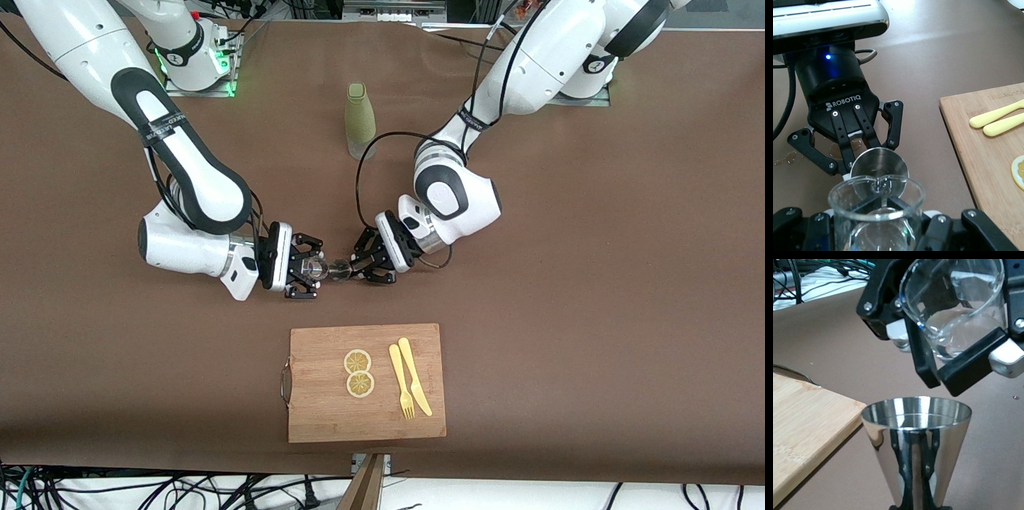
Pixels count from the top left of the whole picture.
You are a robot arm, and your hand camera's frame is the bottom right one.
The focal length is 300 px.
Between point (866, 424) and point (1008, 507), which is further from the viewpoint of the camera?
point (1008, 507)

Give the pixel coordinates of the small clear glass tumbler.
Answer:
(955, 296)

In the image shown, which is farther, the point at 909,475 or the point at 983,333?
the point at 983,333

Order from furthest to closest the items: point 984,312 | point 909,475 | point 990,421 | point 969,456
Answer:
point 990,421, point 969,456, point 984,312, point 909,475

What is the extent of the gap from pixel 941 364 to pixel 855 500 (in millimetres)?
142

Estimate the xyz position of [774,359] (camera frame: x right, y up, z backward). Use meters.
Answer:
(-0.159, 0.032, -0.419)

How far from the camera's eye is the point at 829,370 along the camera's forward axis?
41.1 cm

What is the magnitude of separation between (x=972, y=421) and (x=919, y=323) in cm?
21.0

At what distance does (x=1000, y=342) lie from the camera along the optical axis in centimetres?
14.9

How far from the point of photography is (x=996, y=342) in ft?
0.489

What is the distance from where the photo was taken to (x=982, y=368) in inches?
6.14

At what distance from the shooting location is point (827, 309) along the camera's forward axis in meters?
0.598

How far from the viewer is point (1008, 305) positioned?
15.3cm

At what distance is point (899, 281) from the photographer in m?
0.201

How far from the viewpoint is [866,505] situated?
23.9 cm

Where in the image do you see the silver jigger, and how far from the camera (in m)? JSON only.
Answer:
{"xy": [916, 446], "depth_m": 0.115}

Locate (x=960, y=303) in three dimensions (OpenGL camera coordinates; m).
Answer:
(0.034, 0.044, -0.167)

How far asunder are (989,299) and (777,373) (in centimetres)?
30.9

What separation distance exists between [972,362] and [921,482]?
0.067 meters
